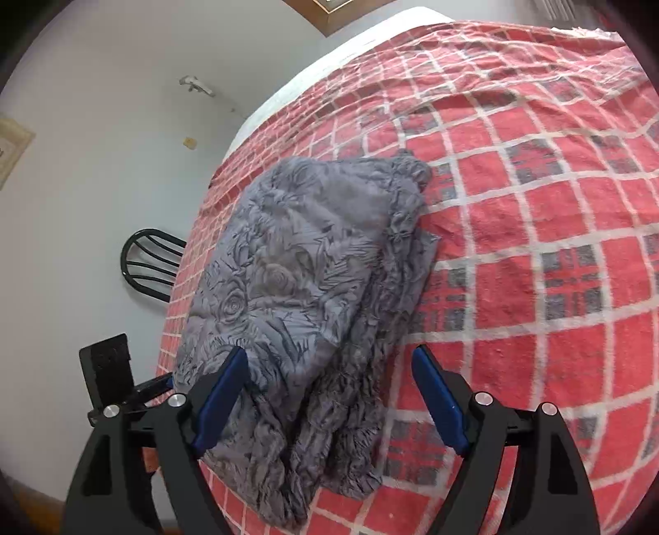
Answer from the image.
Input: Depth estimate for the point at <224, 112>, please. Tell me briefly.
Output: Along the camera's viewing axis, the point at <224, 112> is 1470 mm out.
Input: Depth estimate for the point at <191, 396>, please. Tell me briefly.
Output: Along the camera's viewing axis, the point at <191, 396> is 76 mm out.
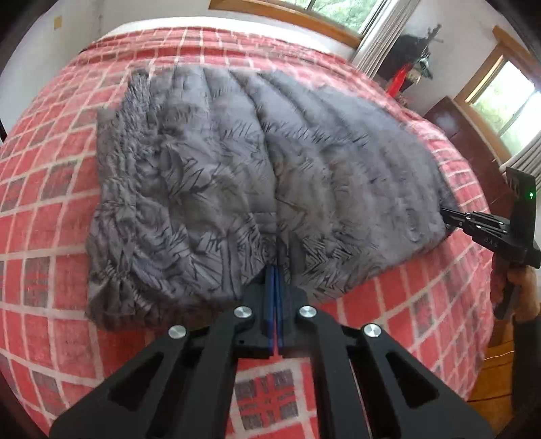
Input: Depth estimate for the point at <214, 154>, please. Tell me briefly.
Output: Along the camera's viewing axis, the point at <214, 154> is 112 mm out.
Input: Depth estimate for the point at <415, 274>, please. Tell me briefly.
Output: Along the camera's viewing axis, the point at <415, 274> is 193 mm out.
